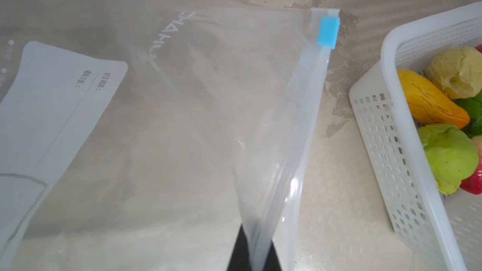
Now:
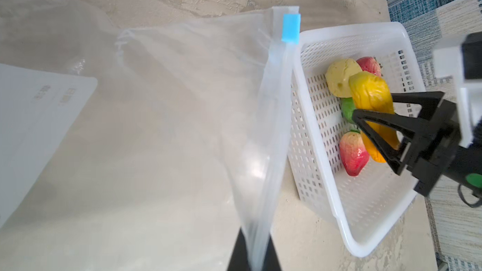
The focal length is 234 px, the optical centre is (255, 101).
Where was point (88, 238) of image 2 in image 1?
[162, 239]
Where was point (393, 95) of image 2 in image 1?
moved
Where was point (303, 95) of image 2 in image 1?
[397, 96]
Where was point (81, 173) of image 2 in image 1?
[156, 174]
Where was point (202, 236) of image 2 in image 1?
hidden
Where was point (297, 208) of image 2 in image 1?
[386, 232]
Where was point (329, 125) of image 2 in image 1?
hidden
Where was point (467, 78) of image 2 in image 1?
moved
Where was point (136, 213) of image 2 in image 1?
[205, 218]
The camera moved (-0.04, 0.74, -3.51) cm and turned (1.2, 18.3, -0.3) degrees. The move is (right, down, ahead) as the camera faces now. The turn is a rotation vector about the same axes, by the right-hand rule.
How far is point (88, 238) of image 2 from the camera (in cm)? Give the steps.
Match in image 1: (162, 239)
Lens distortion: small, but non-square pixels can throw off triangulation
Estimated depth ≈ 21.8 cm
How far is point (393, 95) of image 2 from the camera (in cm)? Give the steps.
Match in image 1: it moved, so can't triangulate
Estimated depth ≈ 29.5 cm
